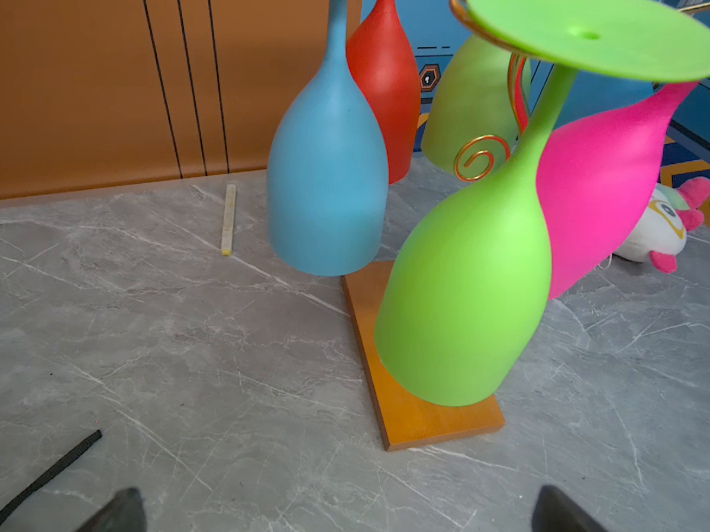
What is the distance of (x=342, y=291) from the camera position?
0.494m

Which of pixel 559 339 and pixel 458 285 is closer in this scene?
pixel 458 285

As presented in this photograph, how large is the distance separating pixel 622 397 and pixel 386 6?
443 mm

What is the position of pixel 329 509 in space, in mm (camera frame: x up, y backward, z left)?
(-196, -334, 22)

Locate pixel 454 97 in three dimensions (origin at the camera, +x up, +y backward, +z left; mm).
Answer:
(128, -335, -80)

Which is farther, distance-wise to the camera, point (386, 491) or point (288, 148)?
point (386, 491)

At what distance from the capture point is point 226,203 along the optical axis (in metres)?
0.564

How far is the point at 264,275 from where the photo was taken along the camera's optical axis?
19.41 inches

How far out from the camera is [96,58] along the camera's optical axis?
1.589 ft

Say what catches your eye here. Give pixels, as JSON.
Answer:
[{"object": "green wine glass", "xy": [463, 291]}]

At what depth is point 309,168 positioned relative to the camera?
8.92 inches

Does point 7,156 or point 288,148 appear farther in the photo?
point 7,156

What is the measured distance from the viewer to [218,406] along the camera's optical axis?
378 millimetres

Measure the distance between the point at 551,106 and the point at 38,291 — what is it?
0.522 metres

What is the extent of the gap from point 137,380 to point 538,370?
430 mm

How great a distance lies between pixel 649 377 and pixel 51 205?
30.63 inches

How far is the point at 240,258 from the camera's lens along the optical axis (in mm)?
507

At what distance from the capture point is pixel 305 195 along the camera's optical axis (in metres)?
0.234
